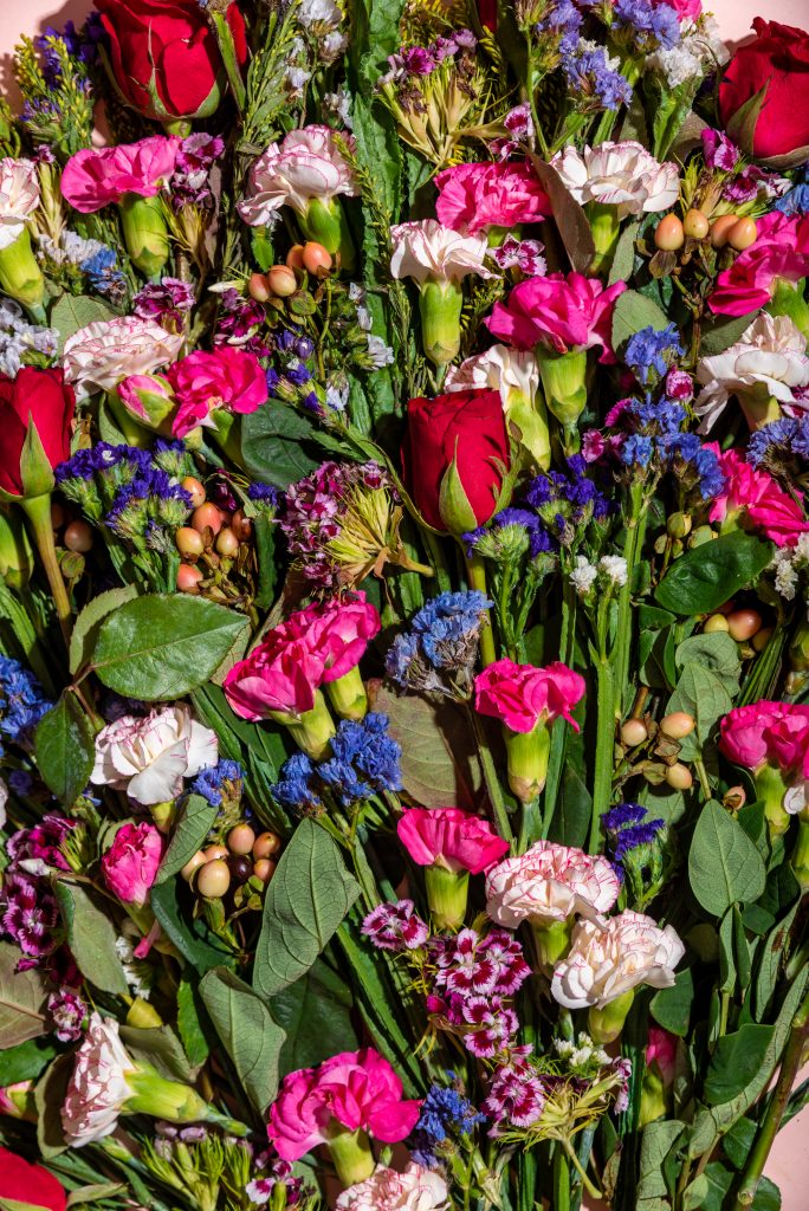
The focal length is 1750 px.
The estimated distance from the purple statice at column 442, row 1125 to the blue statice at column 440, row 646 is 16.2 cm.
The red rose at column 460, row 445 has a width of 3.5 cm.
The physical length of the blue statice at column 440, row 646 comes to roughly 3.9 cm.
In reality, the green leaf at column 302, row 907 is 2.7 cm wide.
